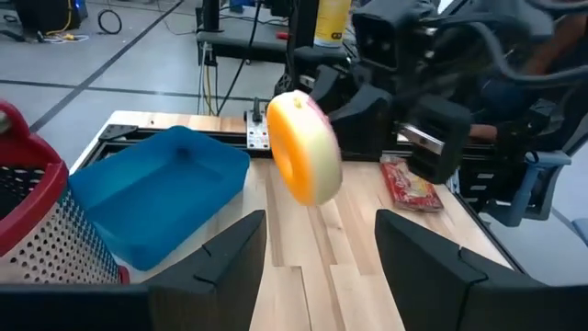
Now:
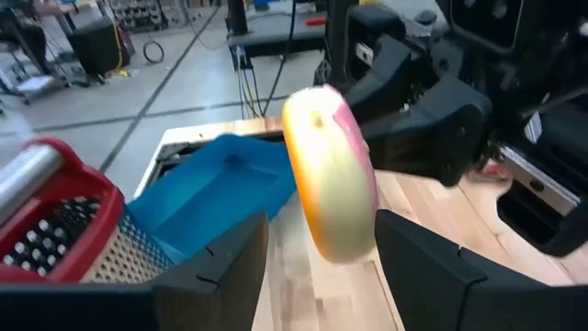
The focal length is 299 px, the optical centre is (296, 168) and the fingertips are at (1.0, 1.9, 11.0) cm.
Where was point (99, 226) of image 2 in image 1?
[40, 198]
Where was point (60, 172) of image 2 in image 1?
[3, 137]
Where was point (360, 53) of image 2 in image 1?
[303, 81]
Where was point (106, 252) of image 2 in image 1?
[41, 225]
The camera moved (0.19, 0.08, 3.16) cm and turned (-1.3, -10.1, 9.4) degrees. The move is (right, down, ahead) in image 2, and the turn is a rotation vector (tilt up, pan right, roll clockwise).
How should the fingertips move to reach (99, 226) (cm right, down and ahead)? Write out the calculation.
In image 1: (40, 198)
Lens distortion: small
With the camera's turn undone = (40, 198) rotated by (1.3, 10.1, -9.4) degrees = (127, 221)
Disparity in x = 127 - 99 = 28 px
Pixels from centre = 127 - 296 = -169 px
Depth = (focal length * move right - pixels from centre * move ahead) / disparity = (299 * 0.19 - (-169) * 3.16) / 28 = (56.81 - (-534.04)) / 28 = 590.85 / 28 = 21.1 cm
Right of the camera: about -14.1 cm
Down from the camera: about 4.2 cm
From the fingertips = (right, down, depth) - fingertips = (-14.1, 4.2, 21.1) - (1.0, 1.9, 11.0) = (-15.1, 2.3, 10.1) cm
If I closed now, would that point be between the fingertips? no
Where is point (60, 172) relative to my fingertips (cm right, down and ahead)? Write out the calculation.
In image 1: (3, 137)
Lens distortion: small
With the camera's turn undone = (3, 137) rotated by (1.3, 10.1, -9.4) degrees = (90, 173)
Disparity in x = 90 - 60 = 30 px
Pixels from centre = 90 - 296 = -206 px
Depth = (focal length * move right - pixels from centre * move ahead) / disparity = (299 * 0.19 - (-206) * 3.16) / 30 = (56.81 - (-650.96)) / 30 = 707.77 / 30 = 23.6 cm
Right of the camera: about -19.0 cm
Down from the camera: about 0.3 cm
From the fingertips = (right, down, depth) - fingertips = (-19.0, 0.3, 23.6) - (1.0, 1.9, 11.0) = (-20.0, -1.6, 12.6) cm
If I closed now, would that point be between the fingertips? no
